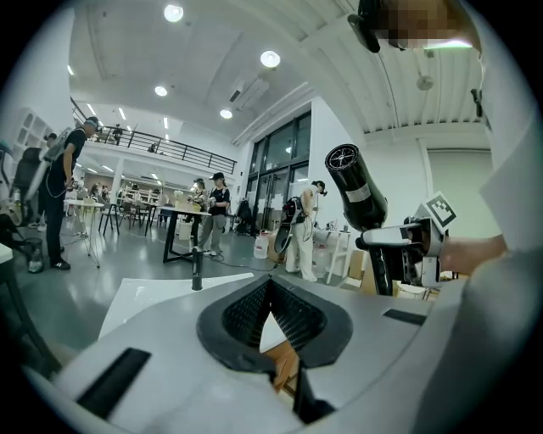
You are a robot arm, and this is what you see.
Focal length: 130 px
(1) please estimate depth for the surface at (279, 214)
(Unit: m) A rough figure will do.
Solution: 4.1 metres.
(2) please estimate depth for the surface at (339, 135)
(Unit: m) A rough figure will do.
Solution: 2.4 metres.
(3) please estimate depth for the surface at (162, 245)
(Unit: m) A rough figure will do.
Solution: 2.0 metres.
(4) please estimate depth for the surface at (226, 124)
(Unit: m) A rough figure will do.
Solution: 5.7 metres.
